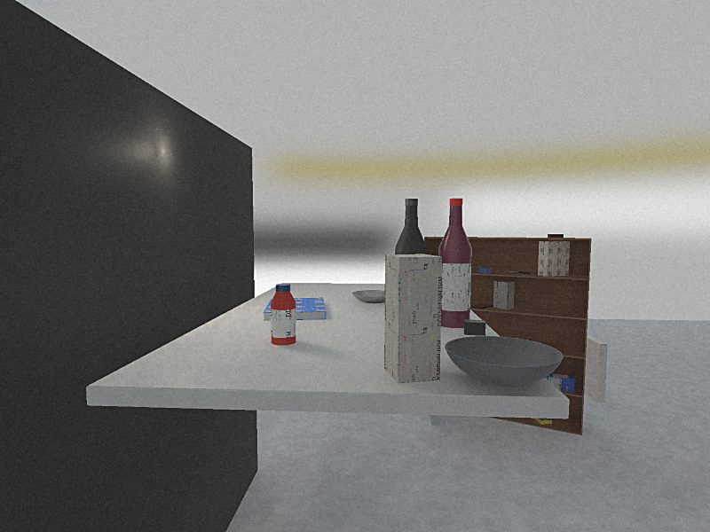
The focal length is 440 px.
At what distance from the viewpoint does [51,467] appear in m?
0.733

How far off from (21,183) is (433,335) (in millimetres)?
672

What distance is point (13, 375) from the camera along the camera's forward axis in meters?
0.658

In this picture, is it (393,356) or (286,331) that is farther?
(286,331)

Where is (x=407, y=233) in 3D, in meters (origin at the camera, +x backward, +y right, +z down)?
(-1.022, 0.124, -0.076)

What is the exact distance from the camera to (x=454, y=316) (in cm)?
101.0

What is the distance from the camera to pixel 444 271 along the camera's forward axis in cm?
101.5

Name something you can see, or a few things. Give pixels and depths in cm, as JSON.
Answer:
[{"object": "bottle", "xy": [283, 316], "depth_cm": 85.5}, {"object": "box", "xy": [413, 316], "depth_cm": 64.4}, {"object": "bowl", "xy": [503, 355], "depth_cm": 73.4}]

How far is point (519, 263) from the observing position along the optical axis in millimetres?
2583

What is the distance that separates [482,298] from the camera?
2.700 meters

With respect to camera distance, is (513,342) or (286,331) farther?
(286,331)

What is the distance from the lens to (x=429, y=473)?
6.380 feet

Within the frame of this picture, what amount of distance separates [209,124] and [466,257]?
0.929 metres

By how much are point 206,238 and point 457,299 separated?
812mm

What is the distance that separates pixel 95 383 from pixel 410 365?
18.44 inches

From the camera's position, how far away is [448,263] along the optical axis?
1.006m

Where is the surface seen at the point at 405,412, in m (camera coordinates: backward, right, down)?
(-0.608, 0.070, 0.205)

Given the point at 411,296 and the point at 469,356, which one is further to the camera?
the point at 469,356
